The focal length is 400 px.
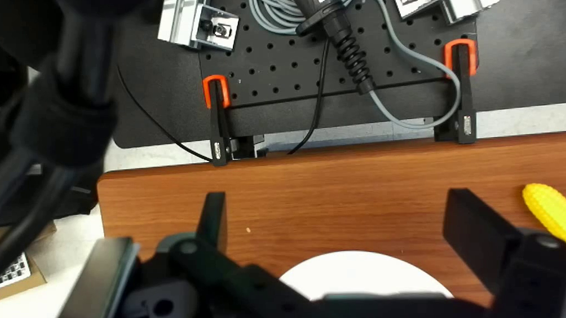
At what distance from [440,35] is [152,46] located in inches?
13.60

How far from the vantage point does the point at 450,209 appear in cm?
16.0

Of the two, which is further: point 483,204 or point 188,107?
point 188,107

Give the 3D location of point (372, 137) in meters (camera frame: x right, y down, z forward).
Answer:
(0.108, -0.026, 0.494)

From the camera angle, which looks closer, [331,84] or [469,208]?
[469,208]

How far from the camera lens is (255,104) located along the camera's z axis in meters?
0.502

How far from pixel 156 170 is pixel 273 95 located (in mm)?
175

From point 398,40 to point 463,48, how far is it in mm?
66

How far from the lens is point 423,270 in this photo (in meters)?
0.446

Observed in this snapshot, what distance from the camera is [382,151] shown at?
1.475 ft

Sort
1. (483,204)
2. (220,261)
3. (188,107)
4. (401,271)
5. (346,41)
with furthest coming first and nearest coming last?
(188,107), (346,41), (401,271), (483,204), (220,261)

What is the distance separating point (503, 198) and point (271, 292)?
40.3 centimetres

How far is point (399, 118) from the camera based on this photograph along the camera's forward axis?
47.7 centimetres

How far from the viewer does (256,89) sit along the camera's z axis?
492mm

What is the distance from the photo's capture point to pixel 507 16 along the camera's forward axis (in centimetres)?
43.6

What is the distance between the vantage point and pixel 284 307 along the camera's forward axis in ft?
0.276

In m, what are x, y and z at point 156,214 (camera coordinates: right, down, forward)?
(-0.160, 0.070, 0.505)
